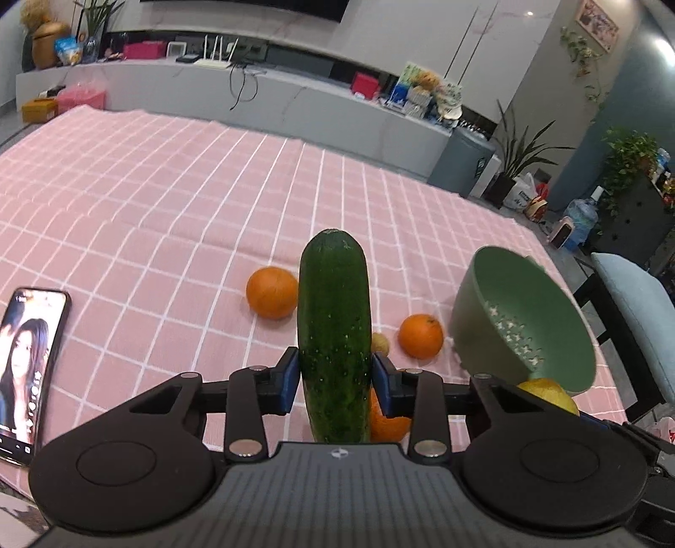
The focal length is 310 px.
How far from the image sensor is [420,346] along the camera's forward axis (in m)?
0.27

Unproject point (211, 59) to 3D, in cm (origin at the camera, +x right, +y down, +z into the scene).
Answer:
(-71.9, -125.0, 133.1)

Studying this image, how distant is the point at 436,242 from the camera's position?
45.4 centimetres

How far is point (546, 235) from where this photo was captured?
1.98 m

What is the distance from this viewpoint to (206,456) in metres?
0.05

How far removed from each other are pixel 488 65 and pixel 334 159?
1710mm

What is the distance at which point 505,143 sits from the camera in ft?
5.78

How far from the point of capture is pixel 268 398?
0.10 meters

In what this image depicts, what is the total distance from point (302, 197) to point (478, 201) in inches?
68.70

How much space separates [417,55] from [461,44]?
291 millimetres

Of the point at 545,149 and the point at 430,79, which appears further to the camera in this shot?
the point at 545,149

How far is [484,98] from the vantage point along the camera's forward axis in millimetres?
1607

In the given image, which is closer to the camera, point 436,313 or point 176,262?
point 176,262

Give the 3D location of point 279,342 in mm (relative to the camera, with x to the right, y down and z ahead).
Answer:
(-50, 51, 256)

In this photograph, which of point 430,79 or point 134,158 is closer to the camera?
point 134,158

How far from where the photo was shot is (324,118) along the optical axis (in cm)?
150.4

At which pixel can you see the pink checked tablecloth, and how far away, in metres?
(148, 202), 0.316 metres

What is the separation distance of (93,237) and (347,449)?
331mm

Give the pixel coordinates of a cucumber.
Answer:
(334, 337)
